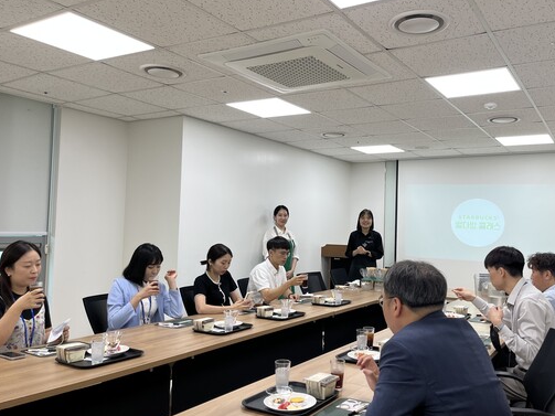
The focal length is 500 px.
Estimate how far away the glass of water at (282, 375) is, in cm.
208.9
